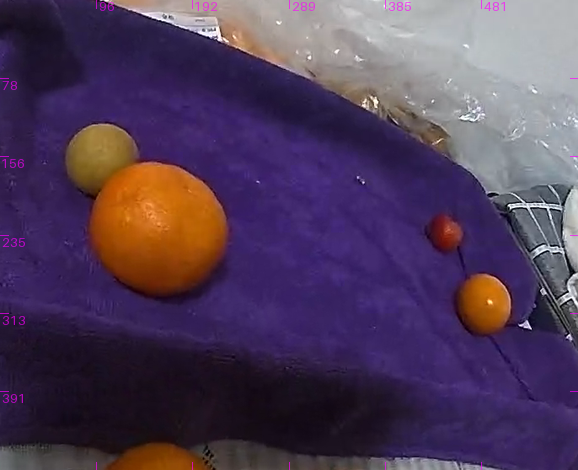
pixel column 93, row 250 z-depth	16.0 cm
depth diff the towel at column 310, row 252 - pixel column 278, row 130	-7.2 cm
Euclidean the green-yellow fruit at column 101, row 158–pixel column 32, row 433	9.8 cm
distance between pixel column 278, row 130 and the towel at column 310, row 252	10.1 cm
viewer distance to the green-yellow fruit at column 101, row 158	16.9 cm
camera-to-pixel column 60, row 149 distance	19.1 cm
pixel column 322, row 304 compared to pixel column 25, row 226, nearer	Pixel column 25, row 226
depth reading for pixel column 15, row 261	12.3 cm
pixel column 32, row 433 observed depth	10.6 cm
